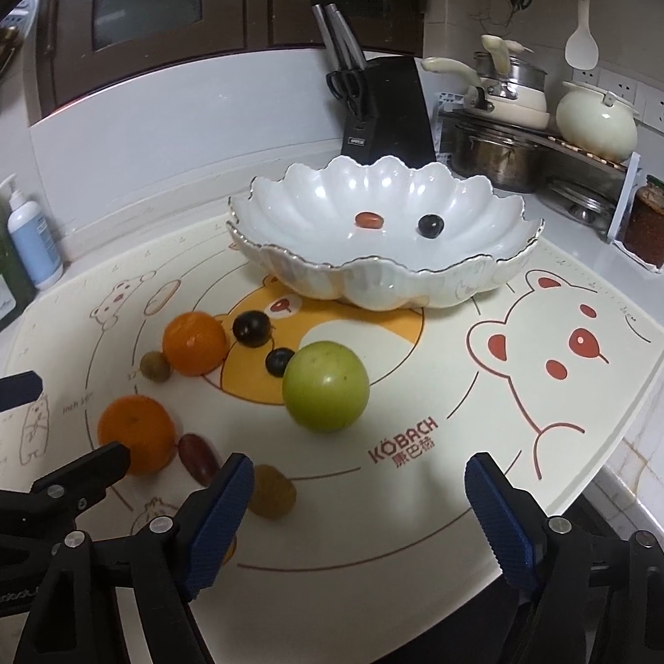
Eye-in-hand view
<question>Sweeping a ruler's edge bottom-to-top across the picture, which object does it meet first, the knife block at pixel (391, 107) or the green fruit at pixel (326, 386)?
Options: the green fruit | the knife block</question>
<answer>the green fruit</answer>
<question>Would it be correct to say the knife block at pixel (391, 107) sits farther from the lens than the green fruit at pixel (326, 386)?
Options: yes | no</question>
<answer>yes</answer>
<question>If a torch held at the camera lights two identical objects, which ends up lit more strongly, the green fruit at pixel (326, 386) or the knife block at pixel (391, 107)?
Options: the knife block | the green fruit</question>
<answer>the green fruit</answer>
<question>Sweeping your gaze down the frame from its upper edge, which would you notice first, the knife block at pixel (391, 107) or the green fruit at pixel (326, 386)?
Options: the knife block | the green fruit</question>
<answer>the knife block</answer>
